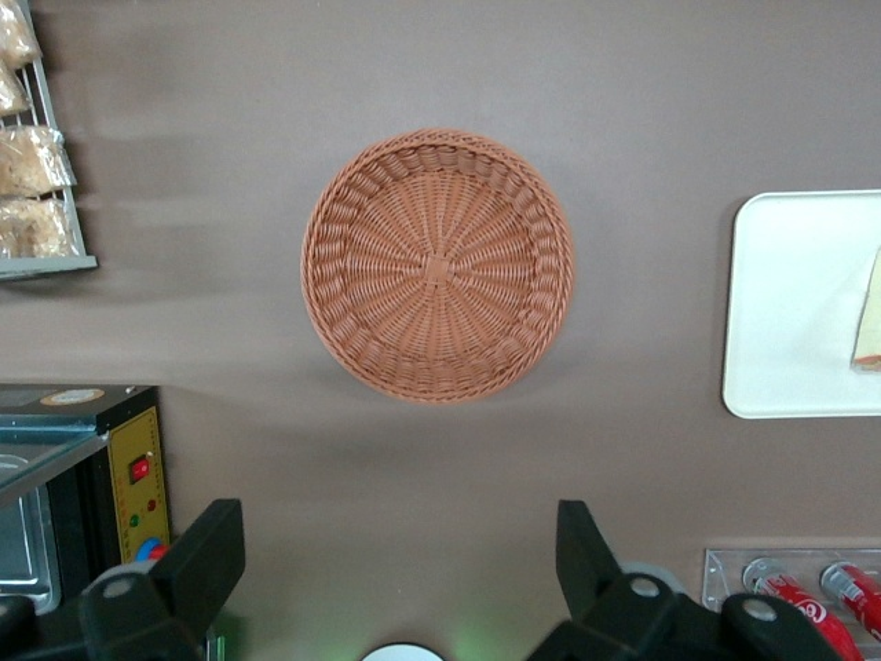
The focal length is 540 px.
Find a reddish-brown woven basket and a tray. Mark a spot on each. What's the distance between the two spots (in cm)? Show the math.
Reddish-brown woven basket: at (435, 274), depth ≈ 61.7 cm
Tray: at (805, 247), depth ≈ 61.2 cm
Gap across the image ≈ 42.8 cm
Depth gap = 61.7 - 61.2 = 0.5 cm
Total distance = √(gap across the image² + depth gap²) = √(42.8² + 0.5²) = 42.8 cm
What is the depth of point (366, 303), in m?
0.624
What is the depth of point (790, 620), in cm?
9.2
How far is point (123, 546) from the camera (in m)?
0.588
